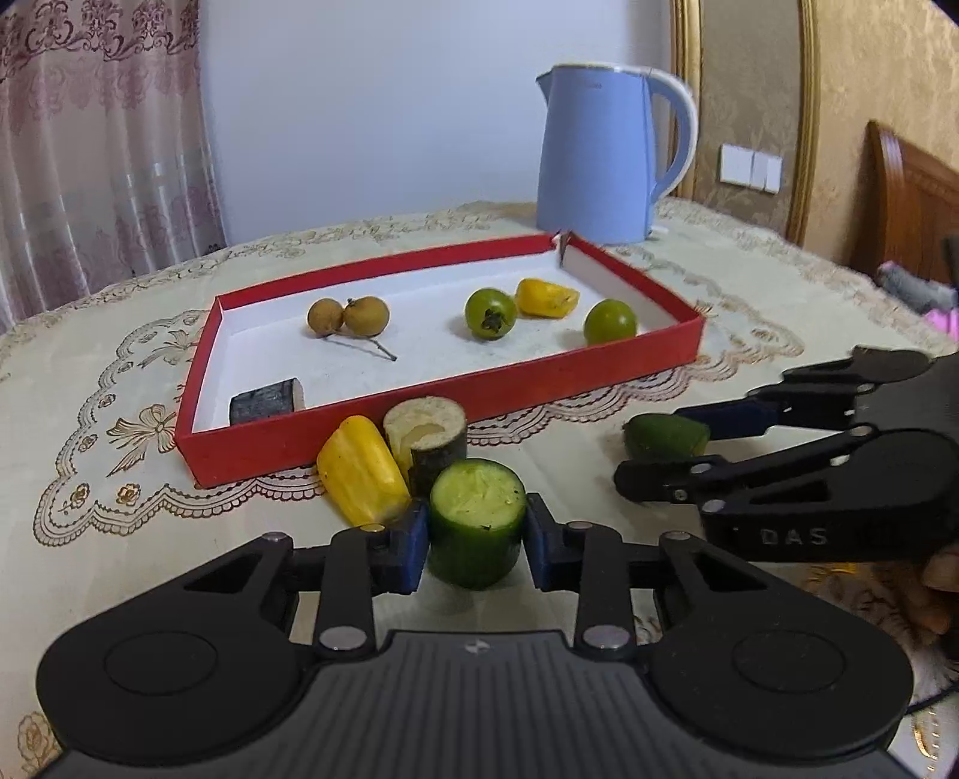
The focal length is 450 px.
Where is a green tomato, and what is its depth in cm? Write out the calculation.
Position in the image: (491, 309)
Edges: (464, 313), (516, 313)
Size in pixels = 516 − 464 = 52 px
Actual size ≈ 3.4 cm
Distance = focal length × actual size ÷ size in pixels = 450 × 3.4 ÷ 52 = 29.4 cm
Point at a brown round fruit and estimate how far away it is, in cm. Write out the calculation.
Position in the image: (367, 314)
Edges: (343, 316), (389, 316)
Size in pixels = 389 − 343 = 46 px
Actual size ≈ 3.1 cm
Distance = focal length × actual size ÷ size in pixels = 450 × 3.1 ÷ 46 = 30.3 cm
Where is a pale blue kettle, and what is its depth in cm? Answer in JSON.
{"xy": [600, 187], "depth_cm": 48.0}
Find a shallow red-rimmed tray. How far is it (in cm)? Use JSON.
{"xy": [258, 339], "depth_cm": 30.9}
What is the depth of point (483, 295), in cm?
28.9
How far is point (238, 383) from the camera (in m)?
0.26
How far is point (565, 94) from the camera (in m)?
0.44
